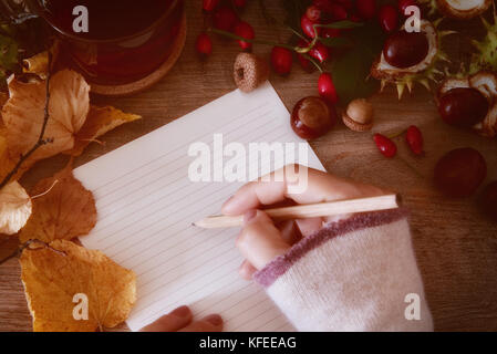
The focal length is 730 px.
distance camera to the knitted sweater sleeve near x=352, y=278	0.45 m
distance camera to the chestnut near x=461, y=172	0.49 m
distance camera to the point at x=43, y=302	0.47 m
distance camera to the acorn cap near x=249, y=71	0.50 m
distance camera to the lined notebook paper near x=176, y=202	0.50 m
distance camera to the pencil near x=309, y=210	0.45 m
